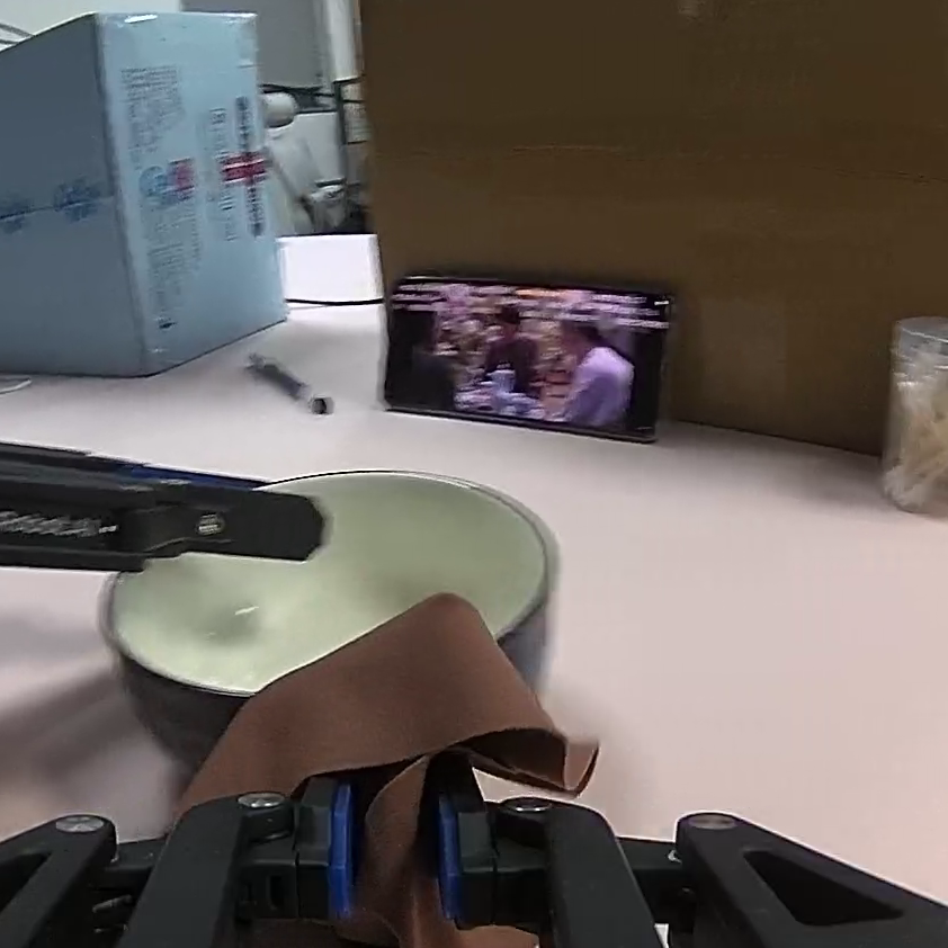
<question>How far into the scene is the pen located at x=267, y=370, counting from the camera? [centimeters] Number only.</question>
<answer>56.1</answer>
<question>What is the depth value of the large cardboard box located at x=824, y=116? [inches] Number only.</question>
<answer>12.1</answer>
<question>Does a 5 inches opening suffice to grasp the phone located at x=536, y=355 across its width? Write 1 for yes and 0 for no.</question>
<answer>1</answer>
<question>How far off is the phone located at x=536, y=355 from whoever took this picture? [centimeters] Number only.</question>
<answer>42.7</answer>
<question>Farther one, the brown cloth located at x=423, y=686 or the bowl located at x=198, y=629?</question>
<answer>bowl</answer>
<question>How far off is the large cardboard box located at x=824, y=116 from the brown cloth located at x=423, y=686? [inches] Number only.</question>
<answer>13.7</answer>
